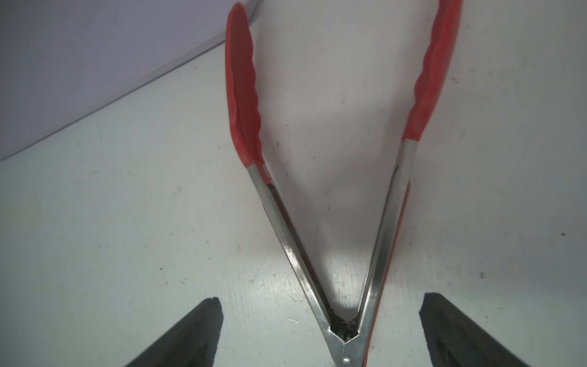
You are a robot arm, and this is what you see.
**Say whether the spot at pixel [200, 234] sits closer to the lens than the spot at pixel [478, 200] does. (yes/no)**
no

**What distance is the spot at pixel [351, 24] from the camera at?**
127 mm

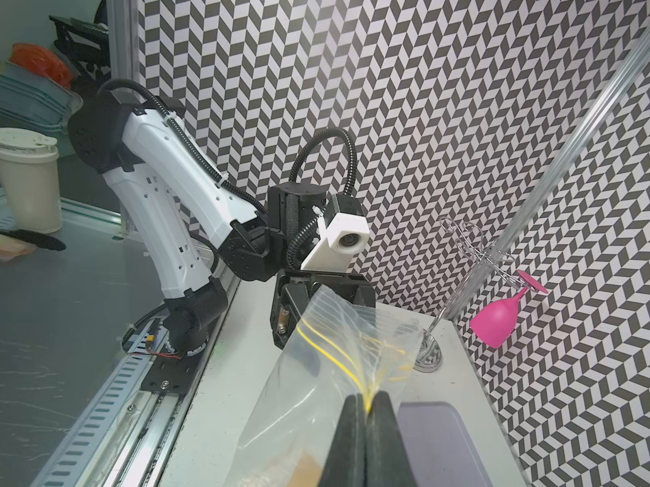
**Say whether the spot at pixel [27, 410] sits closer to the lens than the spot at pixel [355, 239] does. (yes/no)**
no

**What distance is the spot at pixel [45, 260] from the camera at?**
608 mm

